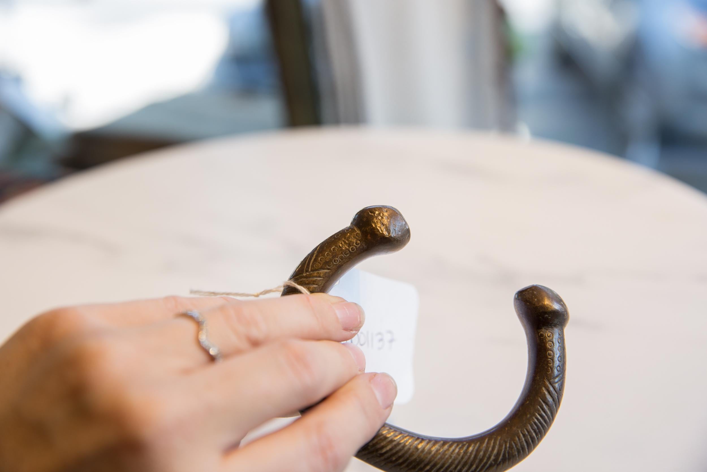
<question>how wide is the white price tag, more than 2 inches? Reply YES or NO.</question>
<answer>NO</answer>
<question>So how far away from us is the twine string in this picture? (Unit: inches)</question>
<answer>10.6 inches</answer>
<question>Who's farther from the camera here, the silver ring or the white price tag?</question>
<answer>The white price tag</answer>
